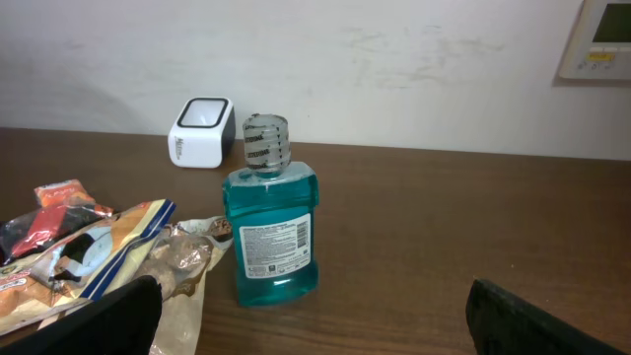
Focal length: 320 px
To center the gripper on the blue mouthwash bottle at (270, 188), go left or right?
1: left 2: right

1: left

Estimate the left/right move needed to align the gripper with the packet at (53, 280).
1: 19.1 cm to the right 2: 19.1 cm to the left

2: 19.1 cm to the left

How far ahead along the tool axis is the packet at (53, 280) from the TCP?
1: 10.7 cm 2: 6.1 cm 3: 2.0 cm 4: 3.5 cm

1: 10.7 cm

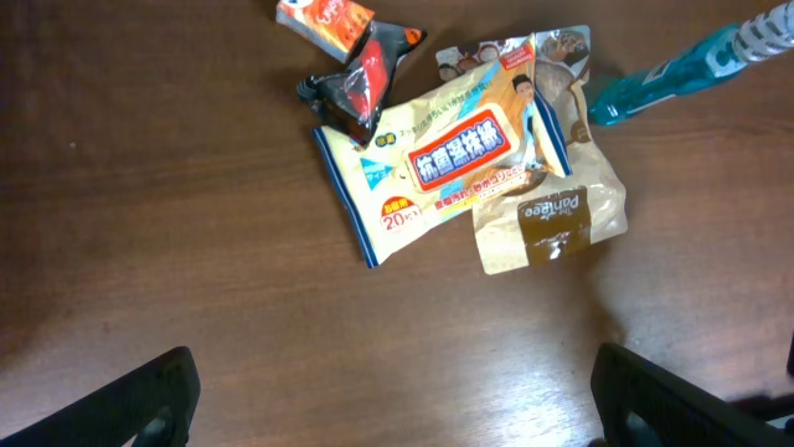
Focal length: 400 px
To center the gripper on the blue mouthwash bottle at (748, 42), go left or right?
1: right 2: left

1: right

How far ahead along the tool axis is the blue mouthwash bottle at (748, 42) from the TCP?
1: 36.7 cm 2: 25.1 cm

2: 25.1 cm

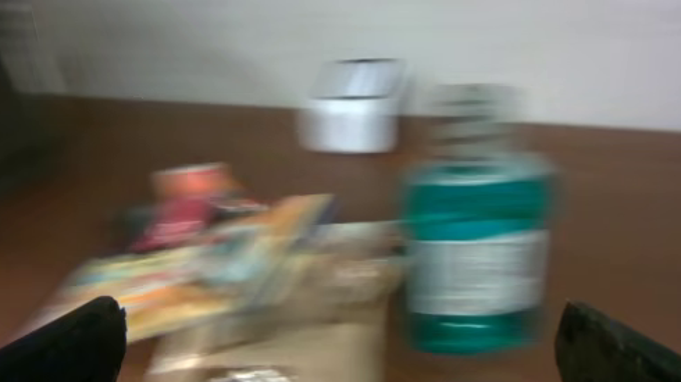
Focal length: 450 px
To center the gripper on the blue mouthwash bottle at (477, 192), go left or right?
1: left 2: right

2: right

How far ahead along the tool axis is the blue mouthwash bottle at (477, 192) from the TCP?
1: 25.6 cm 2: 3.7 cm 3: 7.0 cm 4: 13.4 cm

4: 13.4 cm

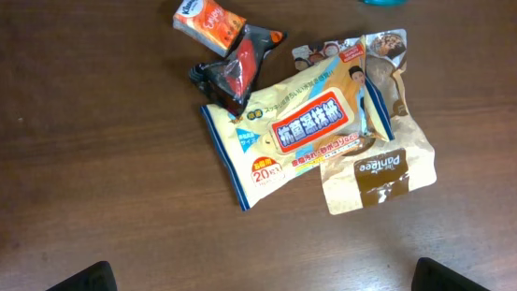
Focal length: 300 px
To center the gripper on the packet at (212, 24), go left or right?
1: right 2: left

2: left

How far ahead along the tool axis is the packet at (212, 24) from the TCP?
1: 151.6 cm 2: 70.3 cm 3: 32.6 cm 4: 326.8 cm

3: 32.6 cm

